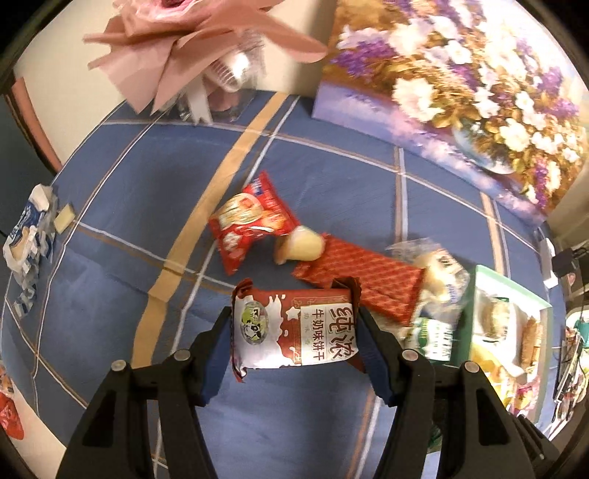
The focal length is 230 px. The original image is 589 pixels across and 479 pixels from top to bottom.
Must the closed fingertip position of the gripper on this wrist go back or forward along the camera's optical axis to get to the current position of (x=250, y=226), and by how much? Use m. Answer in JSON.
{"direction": "forward", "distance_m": 0.055}

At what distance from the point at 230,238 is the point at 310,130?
0.233 m

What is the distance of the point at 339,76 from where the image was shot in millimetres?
262

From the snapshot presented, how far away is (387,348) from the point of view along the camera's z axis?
7.9 centimetres

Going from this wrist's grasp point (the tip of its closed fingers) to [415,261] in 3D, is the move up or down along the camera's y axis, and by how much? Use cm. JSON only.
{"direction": "up", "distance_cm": 2.6}

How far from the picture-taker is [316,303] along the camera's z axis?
0.360 feet

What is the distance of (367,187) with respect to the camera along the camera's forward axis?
279 millimetres

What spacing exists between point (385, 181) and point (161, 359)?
34.5 cm

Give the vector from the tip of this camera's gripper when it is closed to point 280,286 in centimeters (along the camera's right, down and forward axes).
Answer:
(-1.2, -0.3, 8.5)

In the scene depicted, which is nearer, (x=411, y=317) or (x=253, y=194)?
(x=411, y=317)

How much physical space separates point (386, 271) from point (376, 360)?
0.130 m

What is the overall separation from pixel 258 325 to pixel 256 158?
0.795ft

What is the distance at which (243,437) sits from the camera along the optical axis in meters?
0.152

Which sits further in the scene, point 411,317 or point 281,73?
point 281,73

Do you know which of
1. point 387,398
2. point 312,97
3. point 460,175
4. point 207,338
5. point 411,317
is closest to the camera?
point 387,398

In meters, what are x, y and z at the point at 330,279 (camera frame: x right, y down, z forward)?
(0.034, 0.024, 0.208)

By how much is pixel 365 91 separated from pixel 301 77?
14.4 centimetres

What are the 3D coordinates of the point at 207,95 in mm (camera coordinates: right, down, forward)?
(-120, -219, 243)

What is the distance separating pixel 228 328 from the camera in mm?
96

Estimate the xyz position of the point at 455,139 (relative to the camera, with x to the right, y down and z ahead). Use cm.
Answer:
(27.4, -19.2, 27.4)

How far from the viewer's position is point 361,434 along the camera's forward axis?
0.523 feet

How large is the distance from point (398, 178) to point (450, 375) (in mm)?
296

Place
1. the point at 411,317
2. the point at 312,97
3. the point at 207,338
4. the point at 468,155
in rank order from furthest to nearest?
1. the point at 312,97
2. the point at 468,155
3. the point at 411,317
4. the point at 207,338

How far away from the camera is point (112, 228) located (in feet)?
0.725

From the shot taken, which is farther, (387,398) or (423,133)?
(423,133)

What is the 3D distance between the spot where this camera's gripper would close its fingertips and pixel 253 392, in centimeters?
10.5

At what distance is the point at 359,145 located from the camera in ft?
1.034
